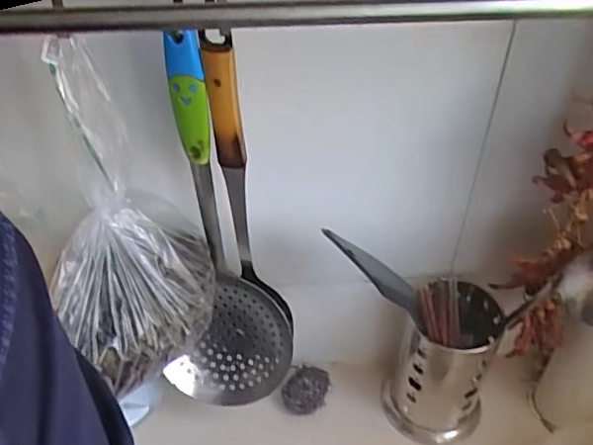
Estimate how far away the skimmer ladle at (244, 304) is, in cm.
53.6
